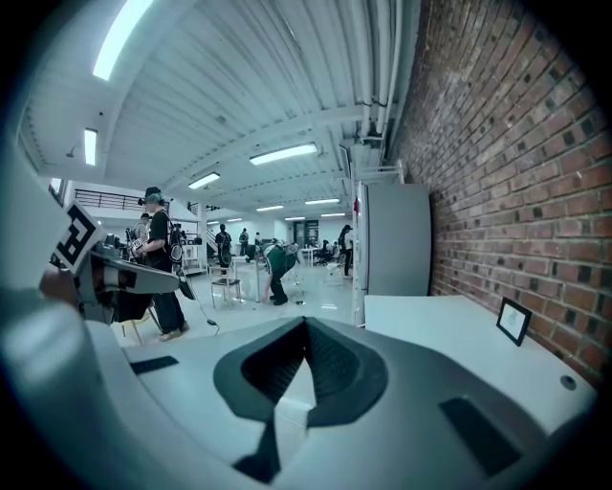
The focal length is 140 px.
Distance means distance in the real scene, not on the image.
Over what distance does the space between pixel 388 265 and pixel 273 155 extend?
2374 millimetres

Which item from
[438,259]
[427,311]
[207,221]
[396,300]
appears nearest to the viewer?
[427,311]

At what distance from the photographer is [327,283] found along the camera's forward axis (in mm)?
3639

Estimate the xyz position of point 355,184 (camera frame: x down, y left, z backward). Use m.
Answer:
(-0.752, -0.565, -1.644)

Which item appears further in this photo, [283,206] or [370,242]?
[283,206]

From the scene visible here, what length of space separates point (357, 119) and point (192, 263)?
18.721 ft

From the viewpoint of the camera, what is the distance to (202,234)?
167.74 inches

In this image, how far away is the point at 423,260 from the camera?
36.70 inches

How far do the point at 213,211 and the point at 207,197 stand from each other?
546 mm

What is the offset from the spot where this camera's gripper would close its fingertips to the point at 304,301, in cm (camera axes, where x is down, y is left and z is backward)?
(96.4, 7.5, -238.8)

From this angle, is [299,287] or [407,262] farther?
[299,287]

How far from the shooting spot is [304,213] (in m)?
4.61

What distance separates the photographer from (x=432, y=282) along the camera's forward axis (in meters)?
0.94

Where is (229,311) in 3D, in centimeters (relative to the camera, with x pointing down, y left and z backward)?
(103.6, 124.1, -198.1)

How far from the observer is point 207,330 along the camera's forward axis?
4.586 feet

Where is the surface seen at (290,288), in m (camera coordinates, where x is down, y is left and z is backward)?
(0.992, 0.435, -3.226)

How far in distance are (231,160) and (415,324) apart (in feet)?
12.55

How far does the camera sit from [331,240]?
4.59 m

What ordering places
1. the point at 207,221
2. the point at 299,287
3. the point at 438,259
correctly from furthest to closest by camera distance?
the point at 207,221 > the point at 299,287 > the point at 438,259

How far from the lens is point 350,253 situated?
13.134 feet

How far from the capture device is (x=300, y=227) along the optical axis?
181.13 inches

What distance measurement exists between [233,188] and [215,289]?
3.17 m

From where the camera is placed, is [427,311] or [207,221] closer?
[427,311]

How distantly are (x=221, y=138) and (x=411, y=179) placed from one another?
3.11 m

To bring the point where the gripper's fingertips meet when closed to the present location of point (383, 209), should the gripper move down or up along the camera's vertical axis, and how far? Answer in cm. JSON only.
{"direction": "up", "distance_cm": 33.0}

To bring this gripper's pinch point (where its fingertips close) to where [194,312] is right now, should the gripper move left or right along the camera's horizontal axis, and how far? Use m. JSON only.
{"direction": "left", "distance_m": 1.777}

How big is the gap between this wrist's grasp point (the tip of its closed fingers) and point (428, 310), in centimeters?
72.4
